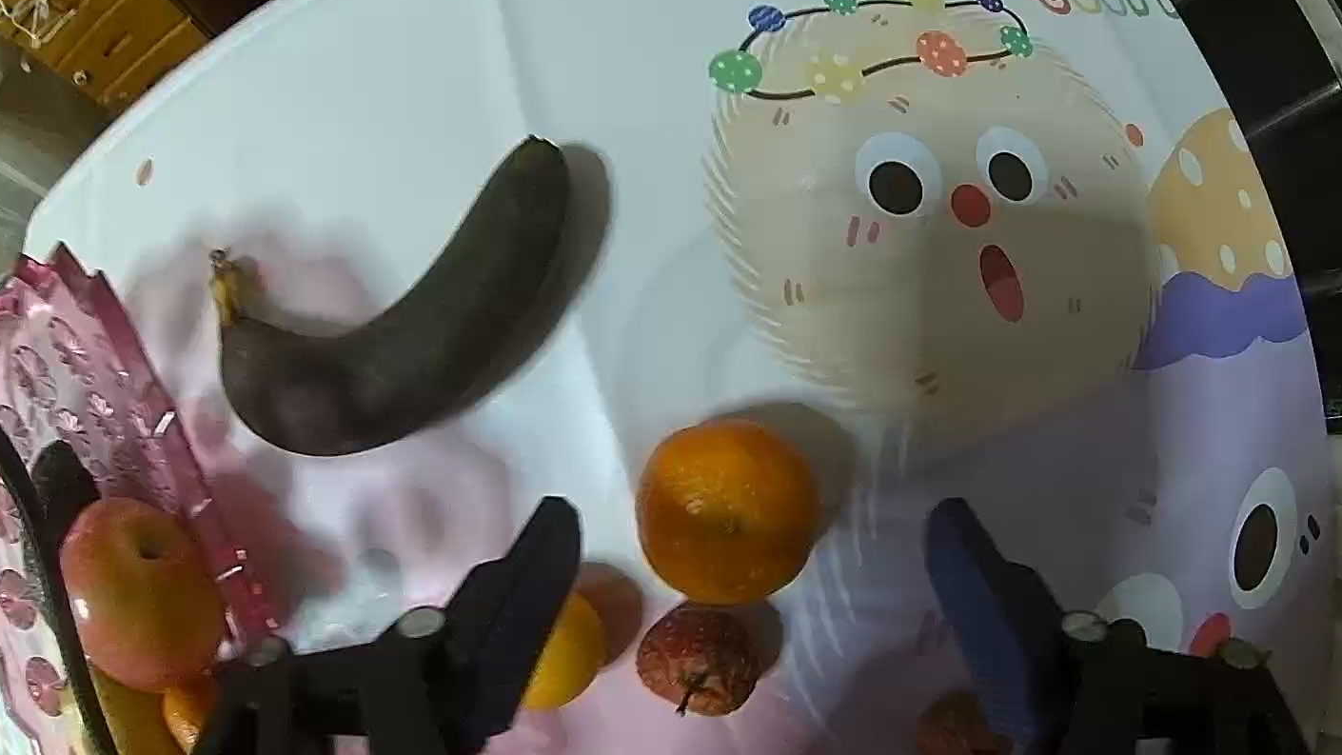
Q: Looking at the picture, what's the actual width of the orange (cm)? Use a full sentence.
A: The breadth of the orange is about 4.4 cm.
